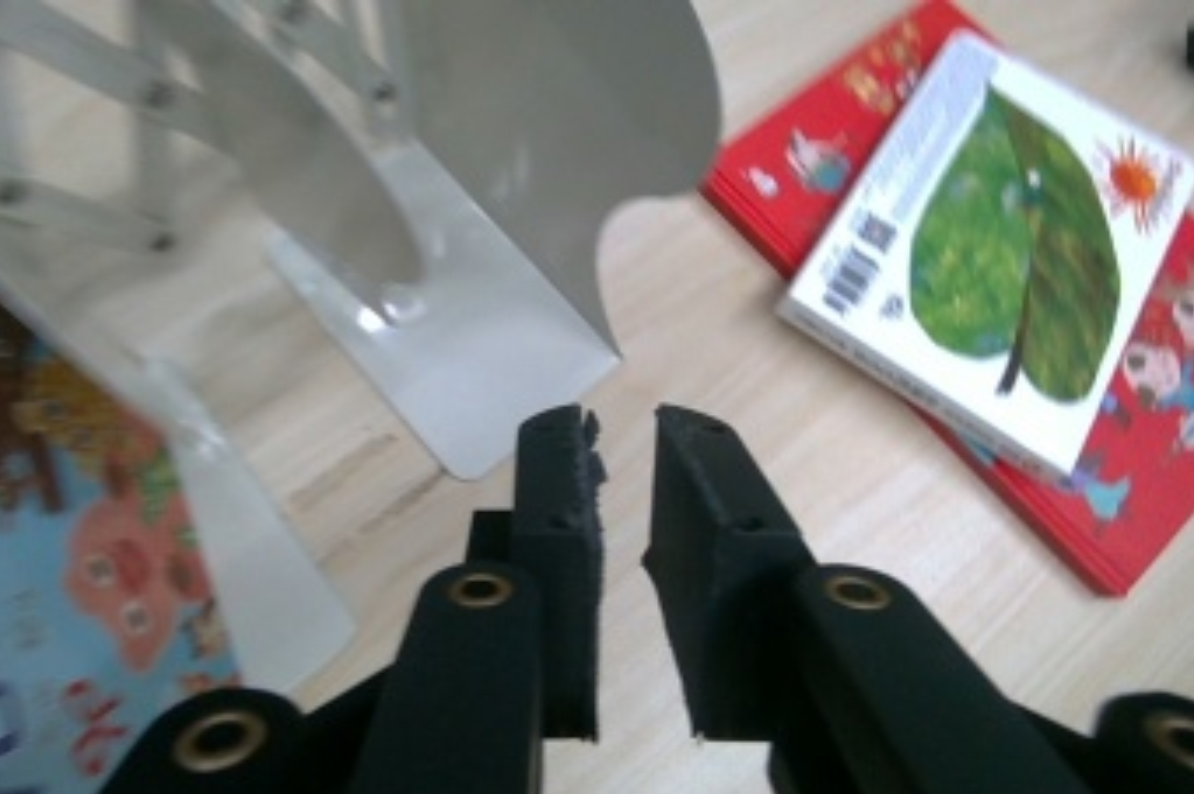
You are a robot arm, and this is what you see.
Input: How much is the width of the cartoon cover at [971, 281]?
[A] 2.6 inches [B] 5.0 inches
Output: B
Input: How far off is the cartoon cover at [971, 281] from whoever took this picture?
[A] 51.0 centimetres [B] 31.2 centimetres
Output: B
